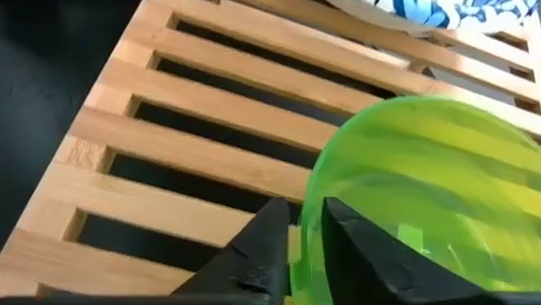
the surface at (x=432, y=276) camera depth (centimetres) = 6
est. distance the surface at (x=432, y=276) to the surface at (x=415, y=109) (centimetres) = 10
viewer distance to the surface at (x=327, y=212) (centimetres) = 10
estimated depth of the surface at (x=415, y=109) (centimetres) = 15
